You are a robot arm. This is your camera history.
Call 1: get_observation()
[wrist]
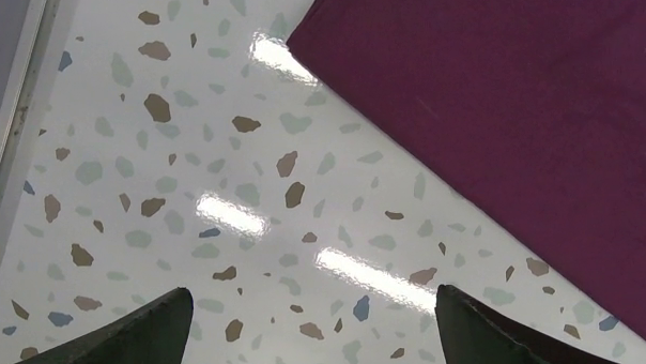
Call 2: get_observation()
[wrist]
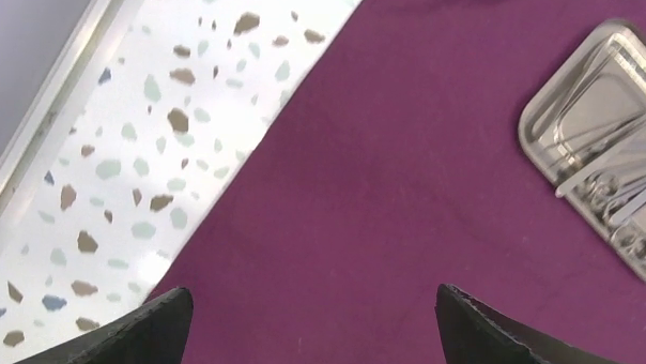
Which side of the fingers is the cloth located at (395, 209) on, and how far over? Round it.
6 cm right

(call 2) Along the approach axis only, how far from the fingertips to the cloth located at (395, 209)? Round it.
18 cm

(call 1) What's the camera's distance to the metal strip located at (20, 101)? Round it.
29 cm

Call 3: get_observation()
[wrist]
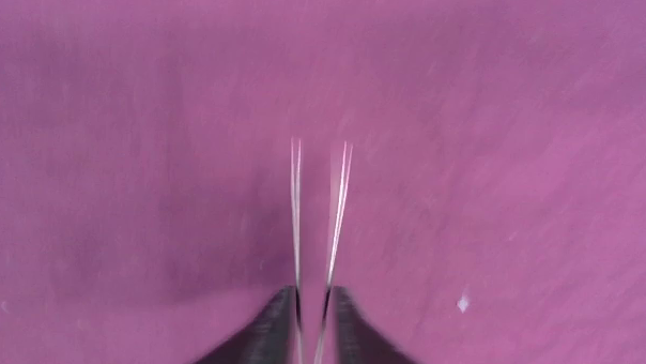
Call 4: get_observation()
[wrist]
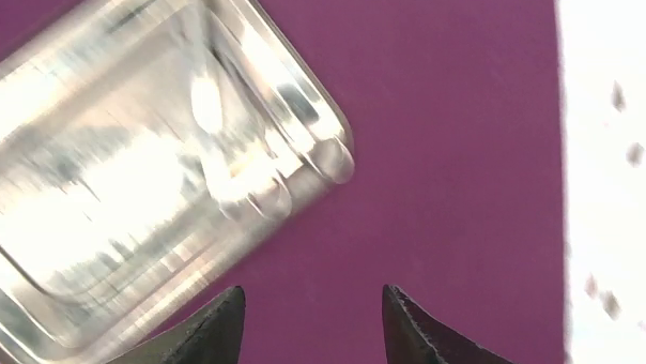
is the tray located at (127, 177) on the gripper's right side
no

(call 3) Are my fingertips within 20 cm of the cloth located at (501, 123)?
yes

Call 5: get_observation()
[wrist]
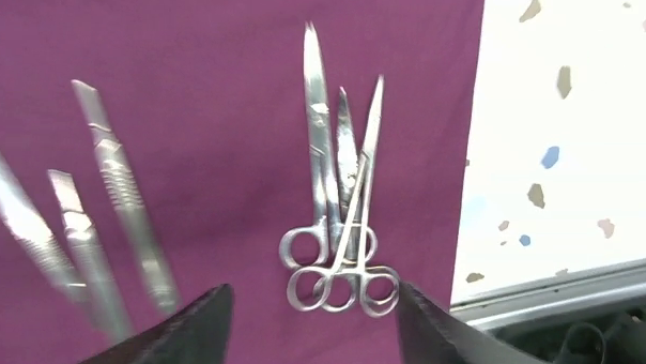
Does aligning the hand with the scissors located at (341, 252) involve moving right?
yes

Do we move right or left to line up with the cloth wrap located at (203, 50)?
left

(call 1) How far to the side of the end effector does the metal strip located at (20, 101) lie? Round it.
21 cm left

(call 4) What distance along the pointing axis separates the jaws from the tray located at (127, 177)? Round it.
11 cm

